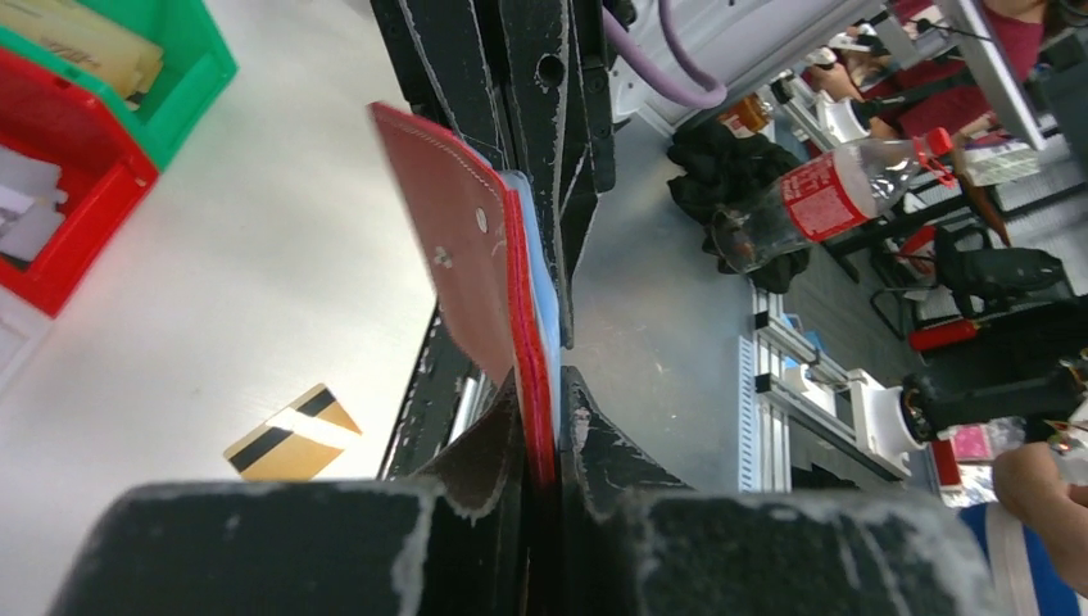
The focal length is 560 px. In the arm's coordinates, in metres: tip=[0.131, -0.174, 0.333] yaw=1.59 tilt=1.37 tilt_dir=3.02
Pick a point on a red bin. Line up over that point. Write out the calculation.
Red bin: at (62, 128)
Spot straight below the gripper: (278, 499)
Gap right in the picture: about -0.176 m
Gap up in the picture: about 0.204 m
Picture right, in the arm's axes = (cos(yaw), sin(yaw)) = (cos(1.59), sin(1.59)) = (-0.019, 1.000)
Picture up, in the arm's axes = (-sin(yaw), cos(yaw)) = (-1.000, -0.019)
Move = gap right * picture right + gap up * picture up = -0.176 * (-0.019, 1.000) + 0.204 * (-1.000, -0.019) = (-0.201, -0.180) m
Goal = tip + move = (0.131, -0.174) + (-0.201, -0.180) = (-0.070, -0.354) m
Length of the move = sqrt((-0.201)^2 + (-0.180)^2) = 0.270 m
Lined up before the move (within 0.02 m)? 0.270 >= 0.02, so no
